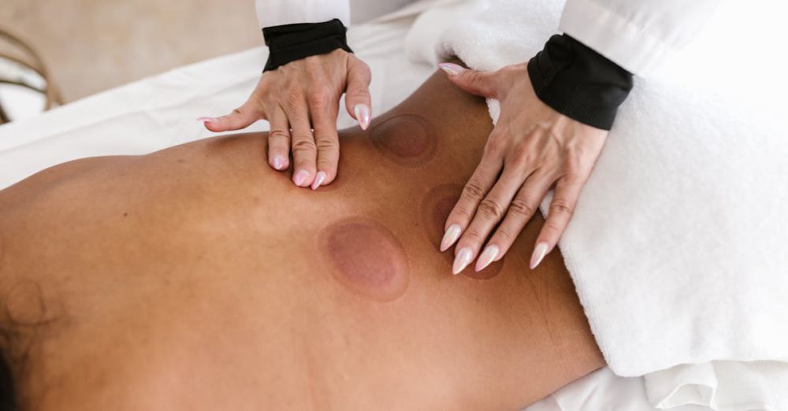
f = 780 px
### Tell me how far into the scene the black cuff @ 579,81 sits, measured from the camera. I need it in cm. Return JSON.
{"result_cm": 56.6}

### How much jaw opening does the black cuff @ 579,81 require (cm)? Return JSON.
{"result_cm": 7.0}

